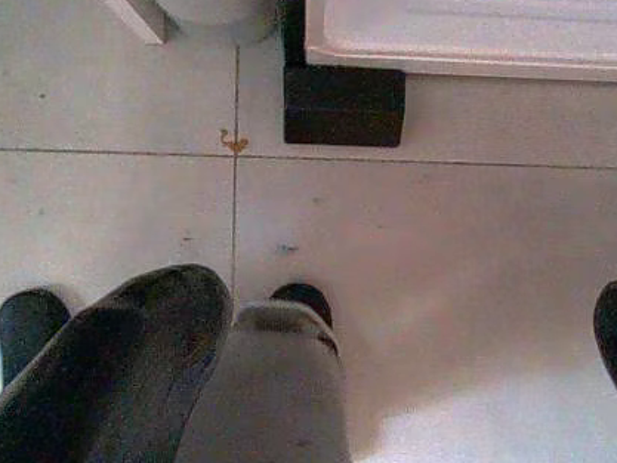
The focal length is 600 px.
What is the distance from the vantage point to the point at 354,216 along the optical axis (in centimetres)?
63.1

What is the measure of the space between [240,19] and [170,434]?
532mm

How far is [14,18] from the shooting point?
61.8 centimetres

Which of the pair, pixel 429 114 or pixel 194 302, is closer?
pixel 194 302

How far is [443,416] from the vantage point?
631 millimetres

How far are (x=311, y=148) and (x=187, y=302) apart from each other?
1.797 ft

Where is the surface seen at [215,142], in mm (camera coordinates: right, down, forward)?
(-95, -92, 629)

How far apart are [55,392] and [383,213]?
1.884 feet

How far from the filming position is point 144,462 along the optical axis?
0.076 metres

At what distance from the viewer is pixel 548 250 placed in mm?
627

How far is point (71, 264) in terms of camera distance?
25.10 inches

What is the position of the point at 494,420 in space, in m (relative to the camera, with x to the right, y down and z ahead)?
(0.201, 0.205, 0.631)

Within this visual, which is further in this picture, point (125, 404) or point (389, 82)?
point (389, 82)

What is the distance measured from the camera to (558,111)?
615 millimetres

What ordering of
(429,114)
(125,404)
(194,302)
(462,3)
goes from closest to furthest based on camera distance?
(125,404), (194,302), (462,3), (429,114)

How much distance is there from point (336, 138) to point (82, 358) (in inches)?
21.61

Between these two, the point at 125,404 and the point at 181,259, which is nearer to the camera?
the point at 125,404

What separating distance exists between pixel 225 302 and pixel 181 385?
0.081ft

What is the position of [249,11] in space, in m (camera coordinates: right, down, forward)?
(-0.054, -0.202, 0.555)

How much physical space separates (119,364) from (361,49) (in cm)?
49.4

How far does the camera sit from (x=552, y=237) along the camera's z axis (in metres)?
0.627

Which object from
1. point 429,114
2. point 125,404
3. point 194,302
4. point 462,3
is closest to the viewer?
point 125,404

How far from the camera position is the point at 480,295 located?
2.063 feet
